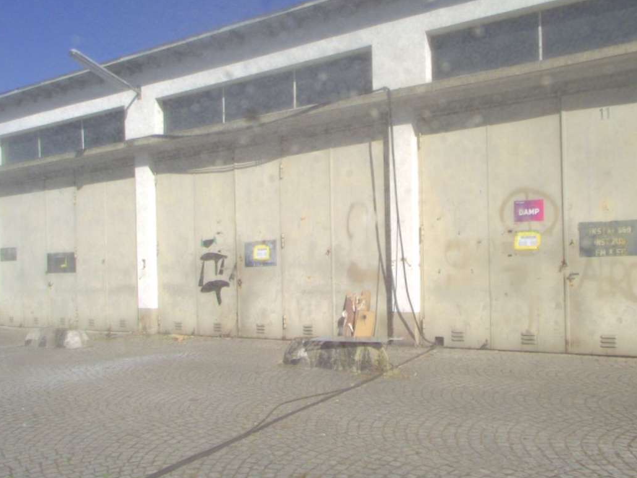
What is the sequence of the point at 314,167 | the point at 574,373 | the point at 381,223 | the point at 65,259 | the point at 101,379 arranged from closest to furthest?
the point at 574,373
the point at 101,379
the point at 381,223
the point at 314,167
the point at 65,259

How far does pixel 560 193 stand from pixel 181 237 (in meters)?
7.43

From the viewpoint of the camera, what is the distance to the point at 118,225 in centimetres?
1364

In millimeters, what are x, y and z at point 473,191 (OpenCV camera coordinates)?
(2373, -692, 9319)

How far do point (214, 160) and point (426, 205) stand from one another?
181 inches

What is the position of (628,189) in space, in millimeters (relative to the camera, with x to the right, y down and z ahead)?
(4153, -630, 8173)

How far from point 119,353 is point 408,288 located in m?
4.89

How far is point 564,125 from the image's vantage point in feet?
28.2

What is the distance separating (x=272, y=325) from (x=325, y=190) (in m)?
2.63

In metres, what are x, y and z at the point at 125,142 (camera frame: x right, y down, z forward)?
(-4.06, -1.94, 12.91)

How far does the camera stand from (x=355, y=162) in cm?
1042

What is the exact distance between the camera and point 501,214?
905cm

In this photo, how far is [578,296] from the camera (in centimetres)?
846

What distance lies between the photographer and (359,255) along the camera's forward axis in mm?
10328

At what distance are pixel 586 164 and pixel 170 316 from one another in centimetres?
843

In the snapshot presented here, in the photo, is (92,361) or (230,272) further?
(230,272)

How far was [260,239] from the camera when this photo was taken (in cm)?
1149

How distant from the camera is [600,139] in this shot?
27.5 feet

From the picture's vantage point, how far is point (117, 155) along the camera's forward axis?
1348 centimetres

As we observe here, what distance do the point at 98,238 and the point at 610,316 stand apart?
423 inches

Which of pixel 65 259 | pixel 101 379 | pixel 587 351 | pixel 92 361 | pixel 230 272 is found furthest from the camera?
pixel 65 259

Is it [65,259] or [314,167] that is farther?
[65,259]

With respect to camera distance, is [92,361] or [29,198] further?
[29,198]
